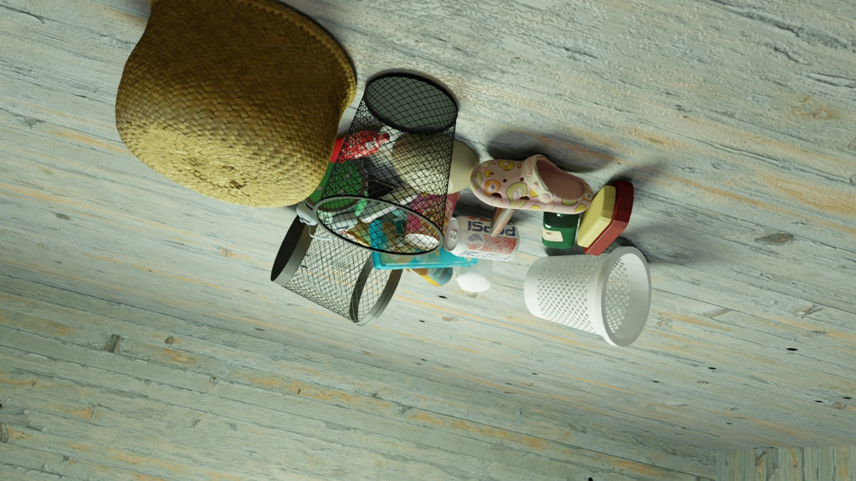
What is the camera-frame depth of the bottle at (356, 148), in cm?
102.6
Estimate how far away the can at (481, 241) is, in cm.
119.3
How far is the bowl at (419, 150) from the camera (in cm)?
104.0
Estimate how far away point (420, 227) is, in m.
1.10
